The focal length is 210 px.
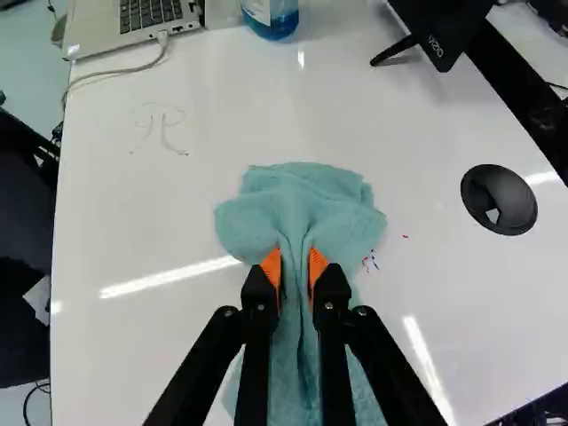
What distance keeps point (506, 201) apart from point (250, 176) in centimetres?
29.4

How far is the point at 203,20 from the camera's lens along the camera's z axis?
1.086ft

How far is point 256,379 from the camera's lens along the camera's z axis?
9.0cm

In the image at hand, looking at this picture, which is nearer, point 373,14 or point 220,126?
point 220,126

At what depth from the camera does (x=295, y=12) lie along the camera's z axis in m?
0.31

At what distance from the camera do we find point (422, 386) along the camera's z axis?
8.7cm

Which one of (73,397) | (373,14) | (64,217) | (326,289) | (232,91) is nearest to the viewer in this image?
(326,289)

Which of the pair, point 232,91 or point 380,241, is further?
point 232,91

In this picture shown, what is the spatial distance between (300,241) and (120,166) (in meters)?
0.25

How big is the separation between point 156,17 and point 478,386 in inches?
24.92

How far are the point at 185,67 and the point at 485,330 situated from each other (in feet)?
1.62

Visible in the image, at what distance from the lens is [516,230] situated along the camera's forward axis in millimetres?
229

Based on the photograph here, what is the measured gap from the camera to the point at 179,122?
0.920 feet

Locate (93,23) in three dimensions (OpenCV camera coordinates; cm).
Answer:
(-33.0, -33.1, 33.3)

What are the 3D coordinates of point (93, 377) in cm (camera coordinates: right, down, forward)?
(-18.3, 14.4, 18.9)

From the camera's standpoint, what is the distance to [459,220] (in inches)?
9.24

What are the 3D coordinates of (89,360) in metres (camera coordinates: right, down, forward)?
(-0.191, 0.131, 0.194)

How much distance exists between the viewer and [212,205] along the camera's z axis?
0.24 meters

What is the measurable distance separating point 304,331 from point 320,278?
0.155 ft

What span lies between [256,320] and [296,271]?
0.200 feet

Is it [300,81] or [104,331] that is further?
[300,81]

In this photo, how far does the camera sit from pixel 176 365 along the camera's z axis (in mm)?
193

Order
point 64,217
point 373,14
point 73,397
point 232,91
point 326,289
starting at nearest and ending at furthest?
point 326,289
point 73,397
point 64,217
point 232,91
point 373,14
